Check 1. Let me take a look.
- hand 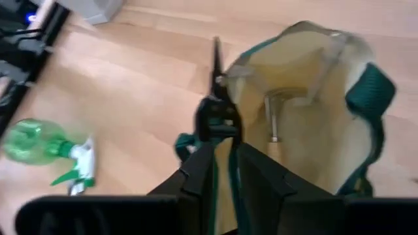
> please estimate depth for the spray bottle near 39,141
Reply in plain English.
The camera sees the spray bottle near 39,141 at a depth of 386 mm.
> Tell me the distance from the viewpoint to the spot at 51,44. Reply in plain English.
The distance from the camera to the spot at 51,44 comes out to 585 mm.
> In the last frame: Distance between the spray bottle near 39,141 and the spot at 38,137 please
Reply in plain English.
Measured point to point, the spray bottle near 39,141 and the spot at 38,137 are 7 mm apart.
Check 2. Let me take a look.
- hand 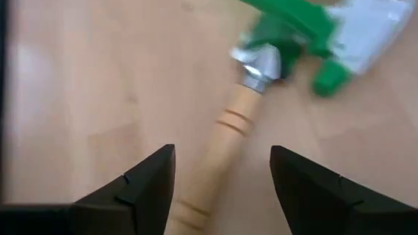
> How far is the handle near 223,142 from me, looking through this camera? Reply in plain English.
From where the picture was taken, the handle near 223,142 is about 127 mm away.
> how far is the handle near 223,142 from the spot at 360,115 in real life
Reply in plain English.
The handle near 223,142 lies at a distance from the spot at 360,115 of about 76 mm.
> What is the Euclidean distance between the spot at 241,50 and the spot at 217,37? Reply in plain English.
Measured point to point, the spot at 241,50 and the spot at 217,37 are 21 mm apart.
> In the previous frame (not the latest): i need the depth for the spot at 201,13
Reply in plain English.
The estimated depth of the spot at 201,13 from the camera is 386 mm.
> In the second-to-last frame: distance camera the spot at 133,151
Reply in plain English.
Judging by eye, the spot at 133,151 is 362 mm from the camera.
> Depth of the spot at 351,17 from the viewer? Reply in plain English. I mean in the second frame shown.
From the lens, the spot at 351,17 is about 127 mm away.
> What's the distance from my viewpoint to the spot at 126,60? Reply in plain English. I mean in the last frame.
The camera is separated from the spot at 126,60 by 167 mm.
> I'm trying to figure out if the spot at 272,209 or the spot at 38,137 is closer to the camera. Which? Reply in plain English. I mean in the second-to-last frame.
Of the spot at 272,209 and the spot at 38,137, the camera is closer to the spot at 272,209.
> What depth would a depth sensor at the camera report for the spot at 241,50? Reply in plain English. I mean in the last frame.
The z-distance from the camera to the spot at 241,50 is 150 mm.
